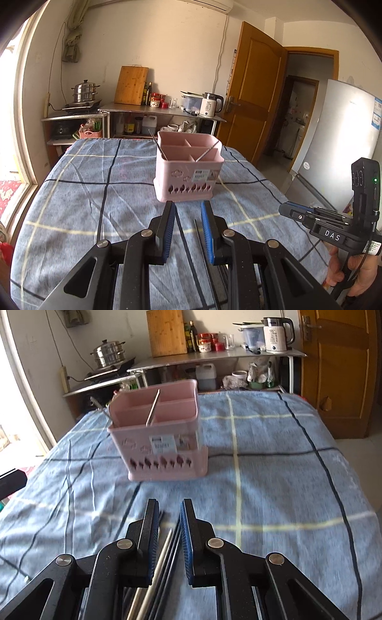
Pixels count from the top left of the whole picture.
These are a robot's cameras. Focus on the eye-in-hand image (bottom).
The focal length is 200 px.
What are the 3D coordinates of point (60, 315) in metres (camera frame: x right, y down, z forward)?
(-1.102, -1.321, 1.081)

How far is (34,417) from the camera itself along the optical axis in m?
1.15

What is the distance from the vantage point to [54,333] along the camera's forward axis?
1.08 m

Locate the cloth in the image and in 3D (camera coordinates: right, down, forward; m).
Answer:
(266, 465), at (0.132, 0.002, 0.329)

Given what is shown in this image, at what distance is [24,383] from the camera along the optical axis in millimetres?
979

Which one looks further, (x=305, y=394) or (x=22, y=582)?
(x=305, y=394)

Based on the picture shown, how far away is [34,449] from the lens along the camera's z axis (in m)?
1.86

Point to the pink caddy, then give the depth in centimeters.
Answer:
[159,439], 29.7 centimeters

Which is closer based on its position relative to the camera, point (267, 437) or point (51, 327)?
point (267, 437)

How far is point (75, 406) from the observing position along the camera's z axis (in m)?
1.49

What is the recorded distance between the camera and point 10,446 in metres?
2.61

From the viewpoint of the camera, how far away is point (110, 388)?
144.5cm

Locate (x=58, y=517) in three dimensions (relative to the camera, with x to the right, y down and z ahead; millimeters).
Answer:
(-243, 103, 299)

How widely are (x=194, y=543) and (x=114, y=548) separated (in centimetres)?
3.4

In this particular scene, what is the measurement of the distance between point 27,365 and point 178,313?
1.24 metres

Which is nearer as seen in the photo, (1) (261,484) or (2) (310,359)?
(1) (261,484)

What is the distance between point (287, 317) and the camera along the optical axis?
45.02 inches

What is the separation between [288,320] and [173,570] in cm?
133.7

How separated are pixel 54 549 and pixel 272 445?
43.6 cm
